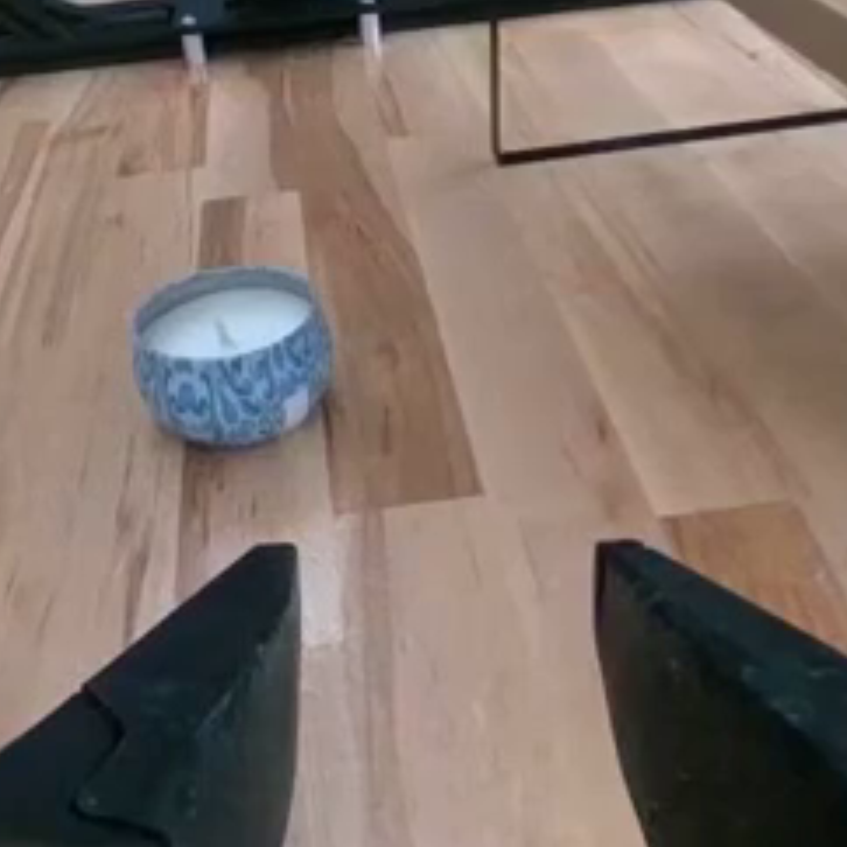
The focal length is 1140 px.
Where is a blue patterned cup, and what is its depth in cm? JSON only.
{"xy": [232, 327], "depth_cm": 36.1}
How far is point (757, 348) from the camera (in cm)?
37.9
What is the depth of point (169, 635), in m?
0.08
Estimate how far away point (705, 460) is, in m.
0.33
